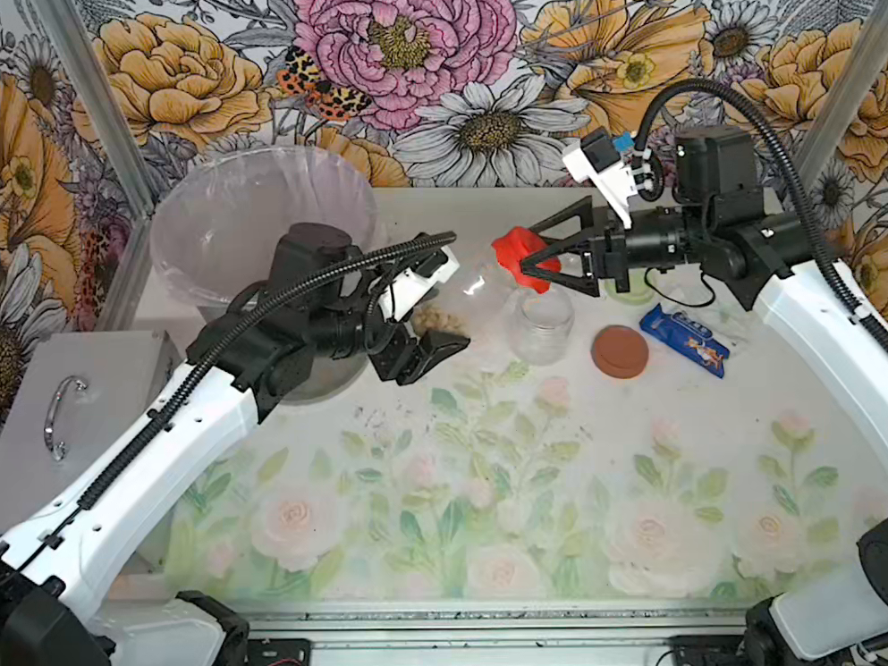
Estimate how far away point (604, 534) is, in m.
0.85
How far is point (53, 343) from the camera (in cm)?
84.9
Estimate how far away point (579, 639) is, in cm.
78.9
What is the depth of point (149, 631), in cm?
55.0
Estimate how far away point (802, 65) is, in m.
1.08
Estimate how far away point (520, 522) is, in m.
0.87
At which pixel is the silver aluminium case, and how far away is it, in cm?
(69, 387), 77.7 cm
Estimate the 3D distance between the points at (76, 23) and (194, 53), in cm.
16.4
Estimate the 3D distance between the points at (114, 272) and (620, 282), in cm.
91.4
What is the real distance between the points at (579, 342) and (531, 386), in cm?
10.2
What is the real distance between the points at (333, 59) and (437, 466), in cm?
63.1
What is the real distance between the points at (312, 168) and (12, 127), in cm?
40.0
